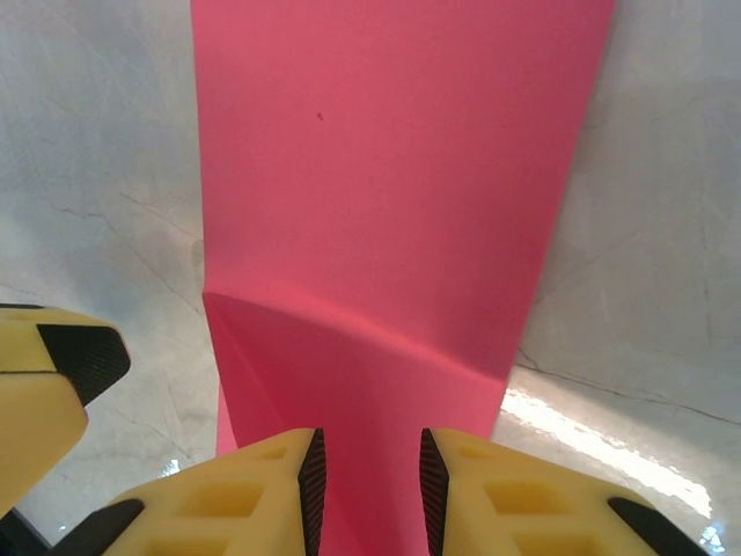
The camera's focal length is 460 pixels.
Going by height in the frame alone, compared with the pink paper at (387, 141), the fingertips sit lower.
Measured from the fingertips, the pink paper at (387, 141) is 72 millimetres away.
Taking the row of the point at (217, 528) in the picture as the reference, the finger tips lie above it.
